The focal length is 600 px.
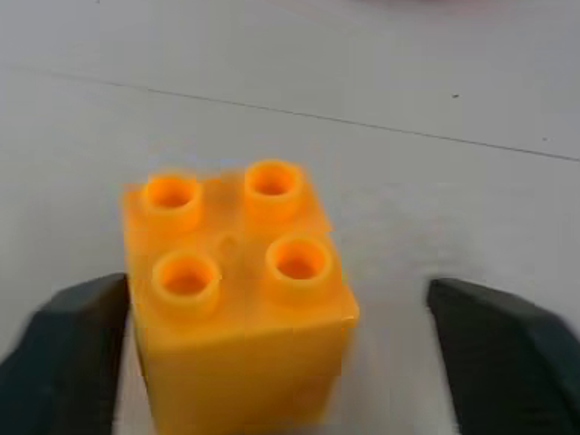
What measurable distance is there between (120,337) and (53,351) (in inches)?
0.95

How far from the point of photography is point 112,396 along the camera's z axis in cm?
8.8

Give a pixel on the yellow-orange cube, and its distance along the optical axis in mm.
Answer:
(236, 301), 85 mm

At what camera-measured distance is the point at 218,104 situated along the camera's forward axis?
0.173 m

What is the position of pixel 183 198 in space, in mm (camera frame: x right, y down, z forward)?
(-18, -3, 99)

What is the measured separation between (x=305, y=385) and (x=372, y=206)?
0.065 metres

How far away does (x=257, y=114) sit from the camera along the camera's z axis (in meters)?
0.171

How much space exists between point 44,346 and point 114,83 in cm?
12.1

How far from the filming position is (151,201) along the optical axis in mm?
96

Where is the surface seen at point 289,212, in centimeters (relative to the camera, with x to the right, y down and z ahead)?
(0.0, -0.1, 9.7)

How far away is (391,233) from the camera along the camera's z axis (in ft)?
0.471

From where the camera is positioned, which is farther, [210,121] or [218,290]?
[210,121]

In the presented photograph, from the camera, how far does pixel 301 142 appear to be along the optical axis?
0.540 feet

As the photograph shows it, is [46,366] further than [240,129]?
No

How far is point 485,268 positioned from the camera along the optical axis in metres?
0.137

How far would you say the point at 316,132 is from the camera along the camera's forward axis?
168 millimetres

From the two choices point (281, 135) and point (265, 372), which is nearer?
point (265, 372)
